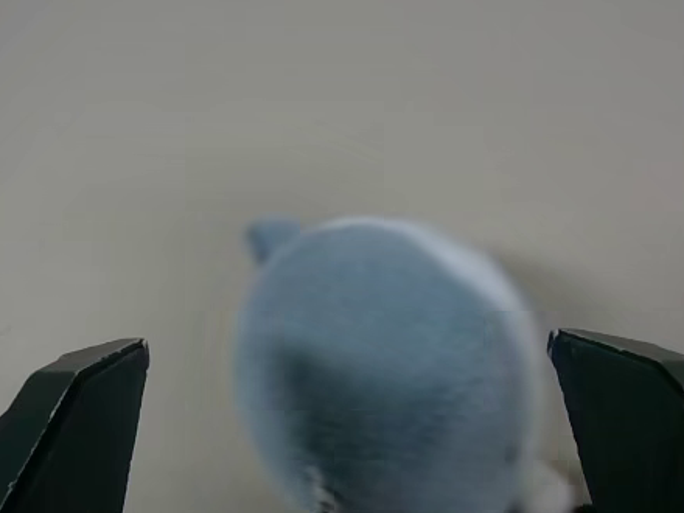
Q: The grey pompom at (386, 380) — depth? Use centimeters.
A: Around 12.4 centimeters.
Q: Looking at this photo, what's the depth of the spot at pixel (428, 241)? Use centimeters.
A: Around 12.5 centimeters.
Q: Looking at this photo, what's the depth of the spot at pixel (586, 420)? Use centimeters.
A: Around 9.7 centimeters.
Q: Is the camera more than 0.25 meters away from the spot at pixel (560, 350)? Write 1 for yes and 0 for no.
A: 0
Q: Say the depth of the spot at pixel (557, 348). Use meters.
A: Around 0.105 meters.
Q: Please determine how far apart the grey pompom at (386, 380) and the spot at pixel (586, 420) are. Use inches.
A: Around 1.5 inches.
